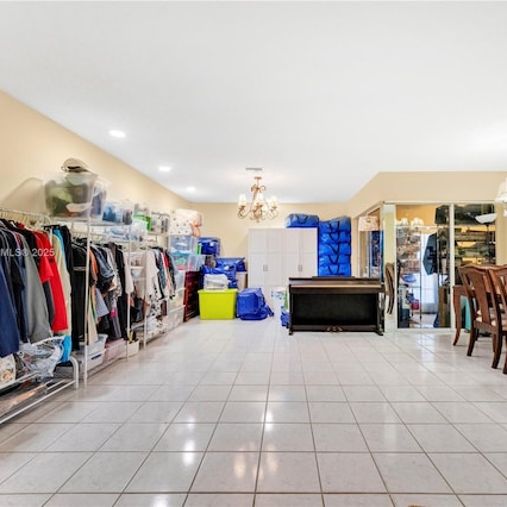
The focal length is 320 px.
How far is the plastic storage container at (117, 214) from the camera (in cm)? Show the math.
Edges: (102, 211), (132, 217)
Actual span: about 36.4 cm
Span in the image = sqrt((132 - 102)^2 + (217 - 211)^2) = 31 px
Depth = focal length * actual span / span in the image = 320 * 36.4 / 31 = 375.7 cm
